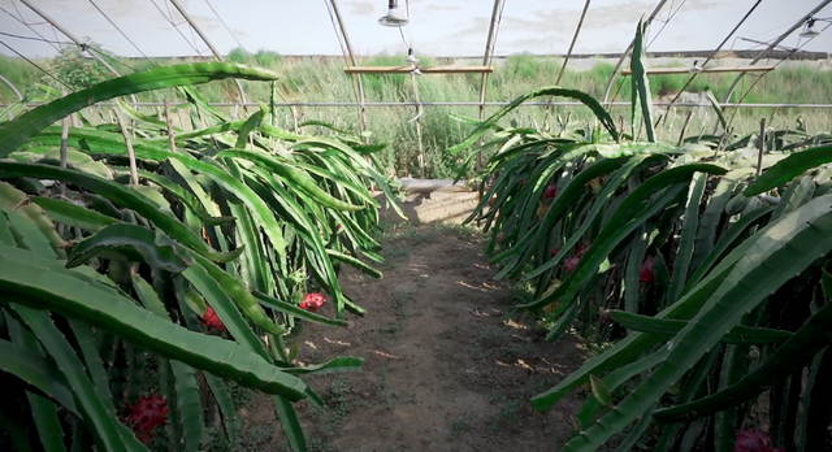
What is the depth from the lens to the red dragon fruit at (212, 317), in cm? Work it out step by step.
Edges: (207, 307), (223, 332)
Physical span parallel to the image plane: about 5.7 cm
Apparent span = sqrt((223 - 207)^2 + (332 - 307)^2) = 30 px
Focal length: about 490 px
Distance from the camera = focal length * physical span / apparent span = 490 * 5.7 / 30 = 93.1 cm
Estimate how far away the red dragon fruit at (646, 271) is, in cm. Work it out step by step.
Edges: (648, 256), (647, 283)
Physical span parallel to the image plane: about 6.4 cm
Apparent span = sqrt((648 - 647)^2 + (283 - 256)^2) = 27 px
Distance from the camera = focal length * physical span / apparent span = 490 * 6.4 / 27 = 116.1 cm
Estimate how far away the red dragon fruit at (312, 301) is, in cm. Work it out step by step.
Edges: (300, 302), (325, 302)
Physical span parallel to the image plane: about 10.1 cm
Apparent span = 325 - 300 = 25 px
Distance from the camera = focal length * physical span / apparent span = 490 * 10.1 / 25 = 198.0 cm
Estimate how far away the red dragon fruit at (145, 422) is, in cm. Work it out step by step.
Edges: (163, 397), (133, 433)
Physical span parallel to the image plane: about 7.5 cm
Apparent span = sqrt((163 - 133)^2 + (433 - 397)^2) = 47 px
Distance from the camera = focal length * physical span / apparent span = 490 * 7.5 / 47 = 78.2 cm
